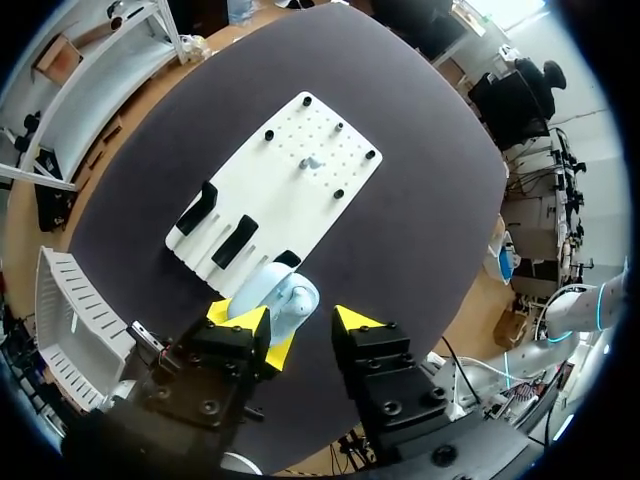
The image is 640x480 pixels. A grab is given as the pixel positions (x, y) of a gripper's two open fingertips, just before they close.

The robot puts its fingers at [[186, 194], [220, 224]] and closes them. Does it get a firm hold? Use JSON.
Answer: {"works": true}

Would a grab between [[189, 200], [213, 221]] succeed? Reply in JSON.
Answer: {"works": true}

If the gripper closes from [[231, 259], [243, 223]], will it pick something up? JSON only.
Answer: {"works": false, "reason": "too_narrow"}

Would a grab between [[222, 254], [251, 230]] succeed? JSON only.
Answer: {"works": false, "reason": "too_narrow"}

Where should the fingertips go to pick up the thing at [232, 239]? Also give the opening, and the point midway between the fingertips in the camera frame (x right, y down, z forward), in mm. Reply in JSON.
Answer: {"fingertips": [[223, 230], [250, 253]], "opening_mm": 43, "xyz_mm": [-85, 11, 245]}

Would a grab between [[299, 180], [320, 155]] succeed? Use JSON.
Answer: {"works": true}

